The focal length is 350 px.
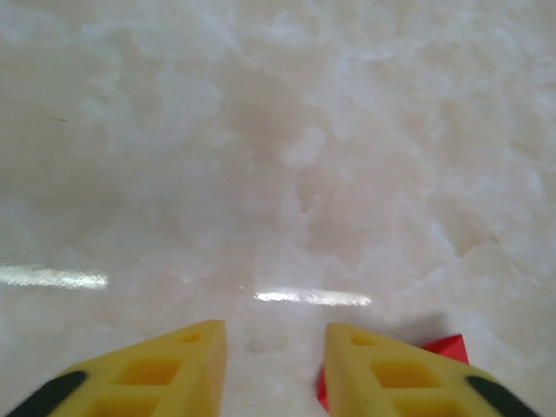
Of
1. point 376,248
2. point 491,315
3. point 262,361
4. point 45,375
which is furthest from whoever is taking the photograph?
point 491,315

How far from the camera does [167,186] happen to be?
138 millimetres

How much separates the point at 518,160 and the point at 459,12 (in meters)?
0.10

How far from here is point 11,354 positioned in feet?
0.38

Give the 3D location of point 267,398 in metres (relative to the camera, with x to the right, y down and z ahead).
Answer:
(-0.004, 0.079, 0.145)

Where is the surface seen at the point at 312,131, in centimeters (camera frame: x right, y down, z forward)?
(1.6, -3.5, 16.2)

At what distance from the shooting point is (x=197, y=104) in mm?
144

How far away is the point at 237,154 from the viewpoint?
0.487 ft

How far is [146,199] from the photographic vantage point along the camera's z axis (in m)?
0.13

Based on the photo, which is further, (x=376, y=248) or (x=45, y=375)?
(x=376, y=248)

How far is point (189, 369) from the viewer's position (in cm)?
6.5

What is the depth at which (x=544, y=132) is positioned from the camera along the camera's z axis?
8.82 inches

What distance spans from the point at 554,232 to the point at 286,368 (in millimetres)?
190

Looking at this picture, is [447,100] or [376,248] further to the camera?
[447,100]

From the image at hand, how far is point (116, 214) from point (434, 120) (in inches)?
6.49

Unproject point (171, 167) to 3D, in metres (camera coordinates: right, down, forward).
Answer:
(-0.042, -0.016, 0.139)

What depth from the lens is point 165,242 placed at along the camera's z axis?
5.34 inches

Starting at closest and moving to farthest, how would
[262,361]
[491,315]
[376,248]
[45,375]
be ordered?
[45,375] < [262,361] < [376,248] < [491,315]

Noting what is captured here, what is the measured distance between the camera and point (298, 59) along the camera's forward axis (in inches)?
6.38

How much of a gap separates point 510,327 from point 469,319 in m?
0.03

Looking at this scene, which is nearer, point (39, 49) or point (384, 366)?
point (384, 366)

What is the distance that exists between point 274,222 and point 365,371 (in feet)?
0.30

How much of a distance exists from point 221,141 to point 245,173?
16mm
